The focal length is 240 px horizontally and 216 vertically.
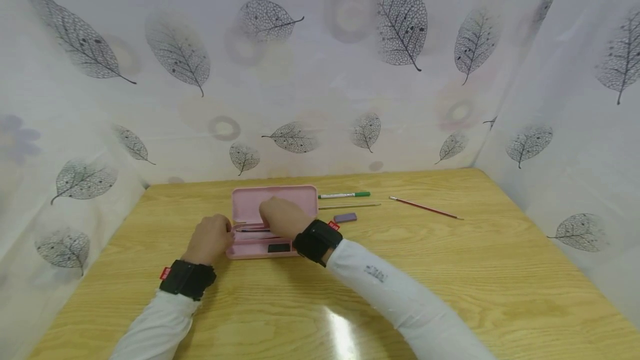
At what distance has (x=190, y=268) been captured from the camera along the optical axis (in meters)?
0.37

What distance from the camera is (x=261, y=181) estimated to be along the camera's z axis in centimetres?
68.8

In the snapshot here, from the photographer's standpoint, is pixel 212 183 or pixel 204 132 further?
pixel 212 183

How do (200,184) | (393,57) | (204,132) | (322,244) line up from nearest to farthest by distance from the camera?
(322,244), (393,57), (204,132), (200,184)

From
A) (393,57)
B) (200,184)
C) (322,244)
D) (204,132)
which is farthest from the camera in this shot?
(200,184)

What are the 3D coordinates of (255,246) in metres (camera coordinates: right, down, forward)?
(-0.140, 0.161, 0.512)

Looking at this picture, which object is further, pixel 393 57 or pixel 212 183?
pixel 212 183

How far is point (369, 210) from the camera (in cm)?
59.5

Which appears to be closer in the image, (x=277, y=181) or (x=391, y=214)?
(x=391, y=214)

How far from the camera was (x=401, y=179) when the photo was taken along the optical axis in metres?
0.69

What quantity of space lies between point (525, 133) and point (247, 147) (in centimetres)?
69.3

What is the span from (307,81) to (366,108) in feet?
0.50

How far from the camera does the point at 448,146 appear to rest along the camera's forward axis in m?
0.66

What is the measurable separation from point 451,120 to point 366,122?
0.23 metres

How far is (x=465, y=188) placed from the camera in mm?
664

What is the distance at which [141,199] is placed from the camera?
0.63m

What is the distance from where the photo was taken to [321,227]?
1.279 ft

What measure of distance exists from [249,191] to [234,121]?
0.613 ft

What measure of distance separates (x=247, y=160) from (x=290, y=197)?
0.622ft

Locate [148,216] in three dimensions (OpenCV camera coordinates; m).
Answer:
(-0.428, 0.100, 0.587)

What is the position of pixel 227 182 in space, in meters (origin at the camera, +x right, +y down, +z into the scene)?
(-0.269, 0.009, 0.684)

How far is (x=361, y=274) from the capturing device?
35.1cm

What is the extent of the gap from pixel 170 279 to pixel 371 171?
550mm
